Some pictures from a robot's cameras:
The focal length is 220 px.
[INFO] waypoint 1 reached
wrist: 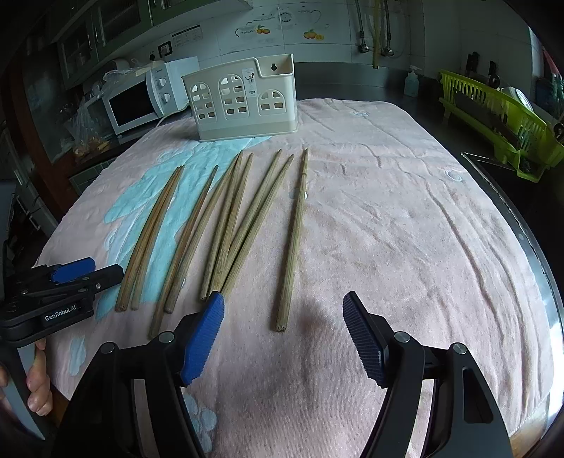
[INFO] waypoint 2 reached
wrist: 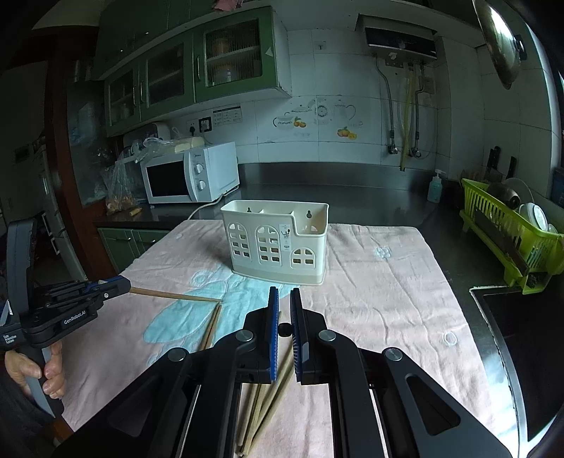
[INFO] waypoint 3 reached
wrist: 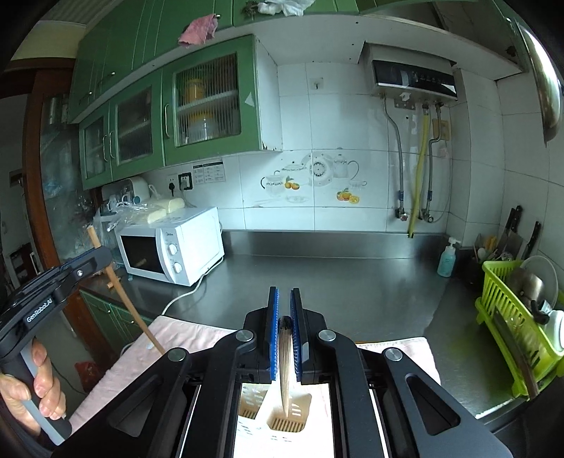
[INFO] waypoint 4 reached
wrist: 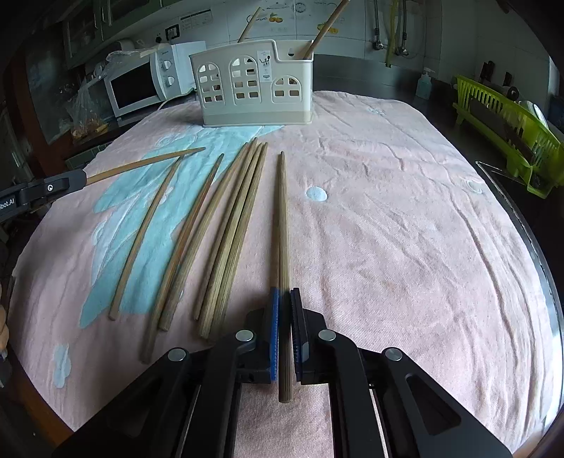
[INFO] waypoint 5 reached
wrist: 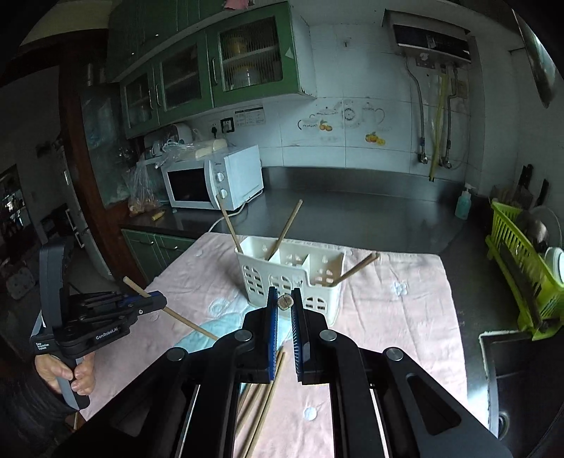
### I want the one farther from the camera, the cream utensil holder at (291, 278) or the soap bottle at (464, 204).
the soap bottle

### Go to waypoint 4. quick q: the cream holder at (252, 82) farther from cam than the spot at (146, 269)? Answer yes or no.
yes

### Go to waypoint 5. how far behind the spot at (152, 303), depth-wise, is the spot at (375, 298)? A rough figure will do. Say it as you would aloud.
nine inches

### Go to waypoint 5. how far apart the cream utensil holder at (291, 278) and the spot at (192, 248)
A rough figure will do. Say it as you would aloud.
eighteen inches

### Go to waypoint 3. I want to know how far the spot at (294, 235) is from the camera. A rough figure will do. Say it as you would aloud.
thirty-nine inches

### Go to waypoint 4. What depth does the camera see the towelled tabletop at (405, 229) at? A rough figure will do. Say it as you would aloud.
six inches

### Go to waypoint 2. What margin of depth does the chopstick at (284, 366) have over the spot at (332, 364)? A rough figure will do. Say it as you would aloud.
eight inches

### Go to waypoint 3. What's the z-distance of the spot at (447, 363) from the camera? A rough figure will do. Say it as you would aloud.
fourteen inches

